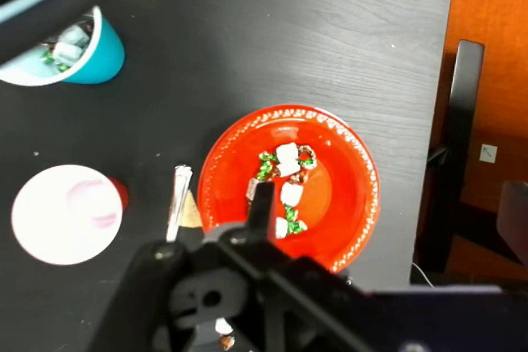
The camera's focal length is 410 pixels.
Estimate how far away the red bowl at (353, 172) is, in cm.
40.1
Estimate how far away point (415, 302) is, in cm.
9.1
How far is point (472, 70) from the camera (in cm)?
121.2
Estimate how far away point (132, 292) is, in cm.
9.3
